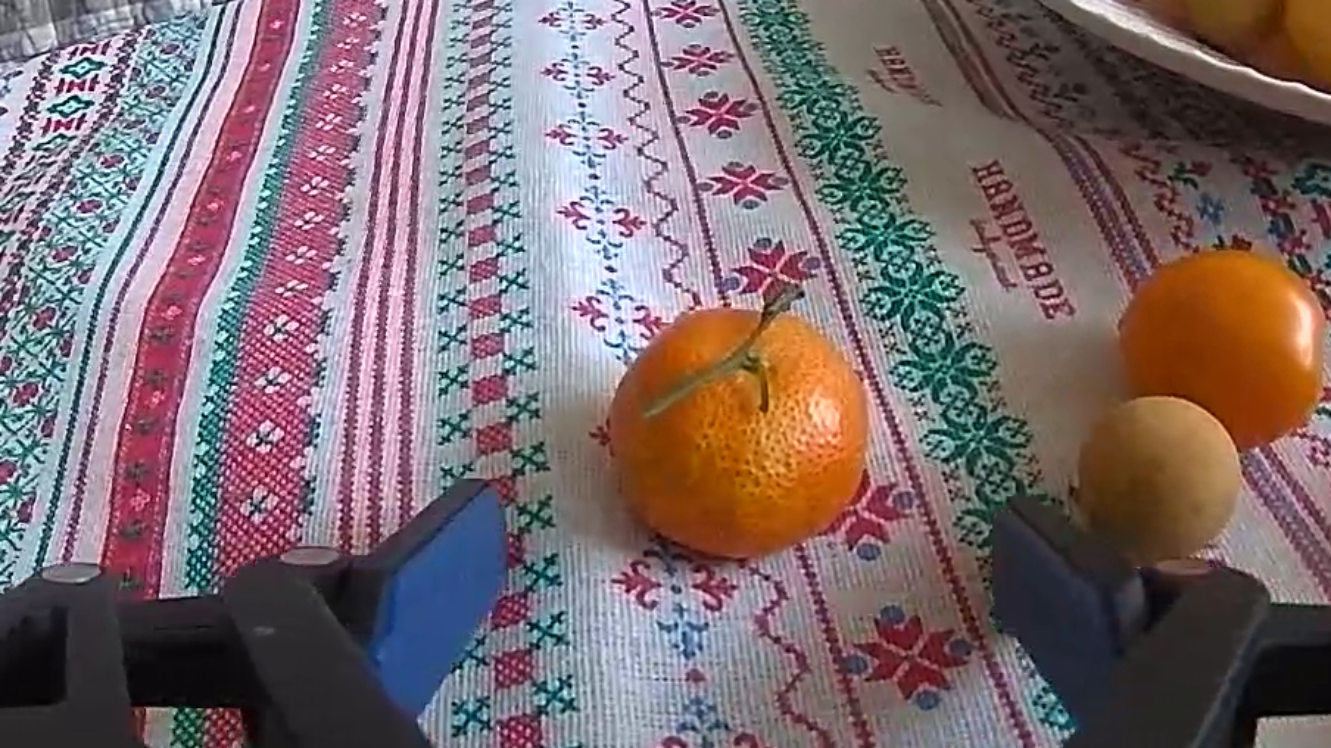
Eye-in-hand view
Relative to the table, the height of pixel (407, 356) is 0.0 cm.
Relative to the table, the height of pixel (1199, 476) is 1.7 cm.
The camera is 14.0 cm above the table.
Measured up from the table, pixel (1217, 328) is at 2.1 cm.
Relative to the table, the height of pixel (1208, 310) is 2.2 cm.
